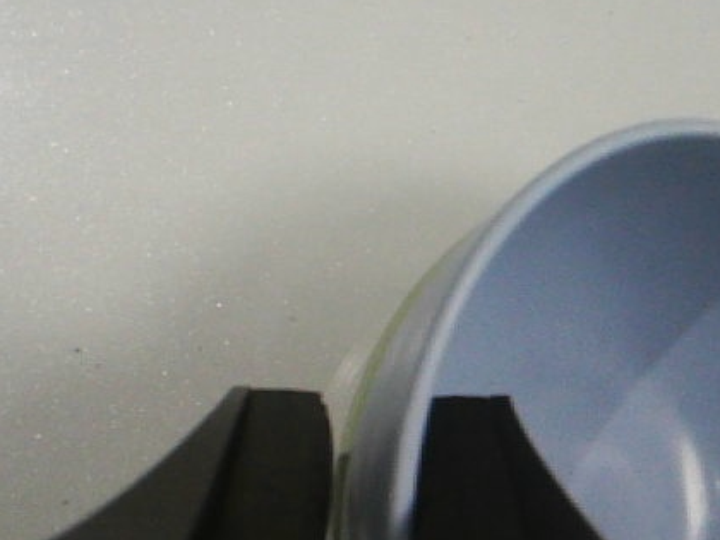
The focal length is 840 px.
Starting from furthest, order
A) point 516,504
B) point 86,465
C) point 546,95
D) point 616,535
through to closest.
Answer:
point 546,95 → point 86,465 → point 616,535 → point 516,504

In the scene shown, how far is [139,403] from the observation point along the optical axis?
0.195m

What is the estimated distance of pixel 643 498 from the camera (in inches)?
6.78

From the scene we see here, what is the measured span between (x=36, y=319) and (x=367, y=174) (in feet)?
0.280

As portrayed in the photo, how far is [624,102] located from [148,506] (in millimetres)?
180

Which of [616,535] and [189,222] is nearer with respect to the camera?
[616,535]

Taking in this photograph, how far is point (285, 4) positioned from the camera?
21.7cm

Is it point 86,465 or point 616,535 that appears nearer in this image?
point 616,535

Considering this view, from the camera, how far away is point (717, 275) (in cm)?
16.8

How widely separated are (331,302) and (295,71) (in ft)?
0.198

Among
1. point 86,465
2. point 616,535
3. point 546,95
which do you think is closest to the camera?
point 616,535

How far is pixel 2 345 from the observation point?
0.195 metres

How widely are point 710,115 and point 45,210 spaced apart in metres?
0.172

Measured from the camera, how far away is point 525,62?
8.71 inches

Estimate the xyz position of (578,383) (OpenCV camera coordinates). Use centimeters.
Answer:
(4.5, 2.3, 17.2)

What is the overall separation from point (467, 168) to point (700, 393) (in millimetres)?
78

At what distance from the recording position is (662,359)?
17.5 cm

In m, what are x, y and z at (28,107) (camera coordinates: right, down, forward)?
(-0.080, -0.039, 0.205)

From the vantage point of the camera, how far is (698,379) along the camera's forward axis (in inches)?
6.91

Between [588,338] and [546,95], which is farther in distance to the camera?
[546,95]

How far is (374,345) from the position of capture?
0.663 feet

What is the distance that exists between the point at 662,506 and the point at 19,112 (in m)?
0.171

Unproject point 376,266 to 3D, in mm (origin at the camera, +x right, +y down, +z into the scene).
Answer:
(4, -1, 206)
